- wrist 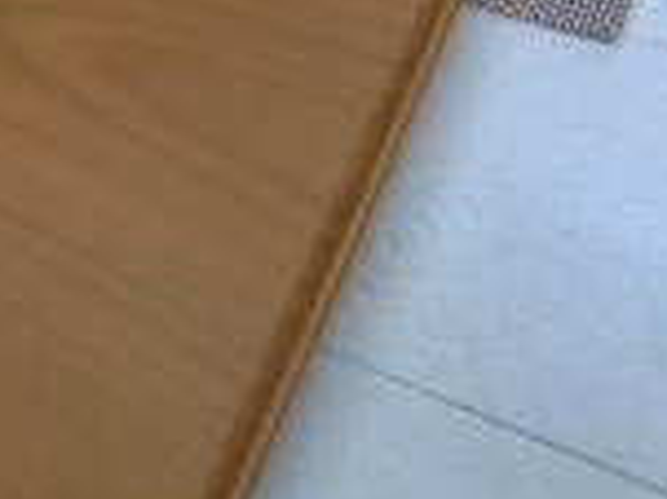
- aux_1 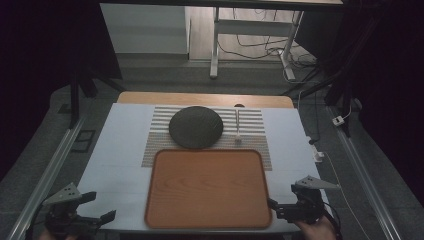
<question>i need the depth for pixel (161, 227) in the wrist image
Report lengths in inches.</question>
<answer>7.8 inches</answer>
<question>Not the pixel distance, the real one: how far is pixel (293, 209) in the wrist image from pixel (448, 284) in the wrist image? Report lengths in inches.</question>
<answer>1.3 inches</answer>
